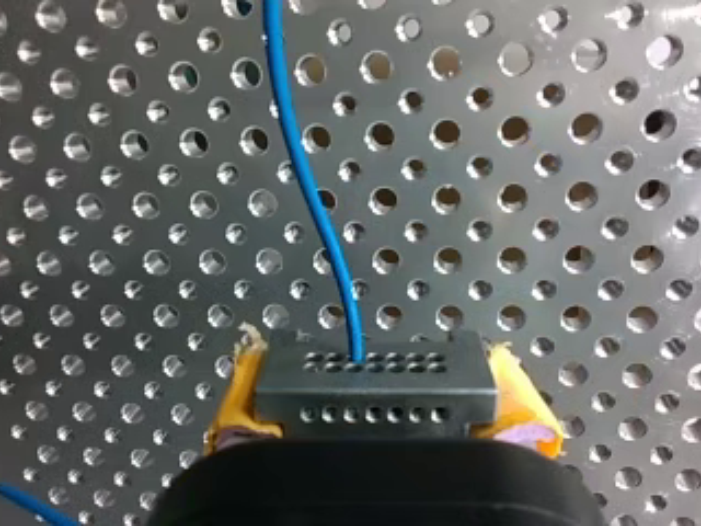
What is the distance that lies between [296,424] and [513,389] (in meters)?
0.04

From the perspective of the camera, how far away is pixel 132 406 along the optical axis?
0.25m

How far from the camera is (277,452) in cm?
8.1

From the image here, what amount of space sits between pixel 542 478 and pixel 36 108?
202mm

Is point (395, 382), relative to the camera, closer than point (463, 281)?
Yes

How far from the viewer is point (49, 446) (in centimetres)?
26.3

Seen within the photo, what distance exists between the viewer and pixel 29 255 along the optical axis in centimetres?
23.6

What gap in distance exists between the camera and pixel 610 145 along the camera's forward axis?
19.3 cm

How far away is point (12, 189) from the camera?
9.01 inches

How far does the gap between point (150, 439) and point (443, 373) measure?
0.577 feet

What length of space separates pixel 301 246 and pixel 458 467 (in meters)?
0.15

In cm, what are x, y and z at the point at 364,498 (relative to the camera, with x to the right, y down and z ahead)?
(0.2, 2.7, 7.4)

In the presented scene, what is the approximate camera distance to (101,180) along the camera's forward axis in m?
0.22

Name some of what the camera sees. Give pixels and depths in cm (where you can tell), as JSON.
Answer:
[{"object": "blue cable", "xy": [323, 220]}, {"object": "dark grey connector", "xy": [375, 380], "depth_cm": 11.1}]

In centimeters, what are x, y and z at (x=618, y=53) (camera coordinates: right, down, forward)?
(7.5, -5.8, 18.5)

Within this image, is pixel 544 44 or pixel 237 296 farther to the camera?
pixel 237 296

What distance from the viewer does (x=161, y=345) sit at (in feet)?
0.79
